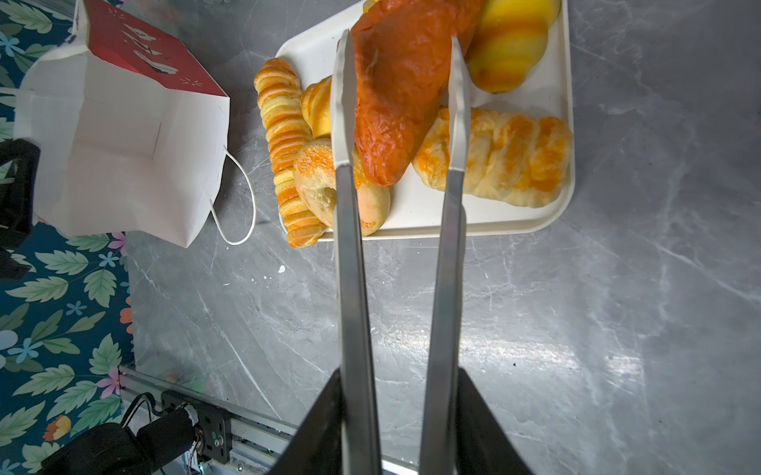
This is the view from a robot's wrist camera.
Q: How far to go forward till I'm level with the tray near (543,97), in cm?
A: 16.2
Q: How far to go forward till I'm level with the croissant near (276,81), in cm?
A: 27.3
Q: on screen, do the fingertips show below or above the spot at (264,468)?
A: above
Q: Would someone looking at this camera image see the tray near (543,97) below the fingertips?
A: no
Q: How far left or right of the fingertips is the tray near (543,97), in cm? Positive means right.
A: 11.3
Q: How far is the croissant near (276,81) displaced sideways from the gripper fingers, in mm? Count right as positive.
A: -132
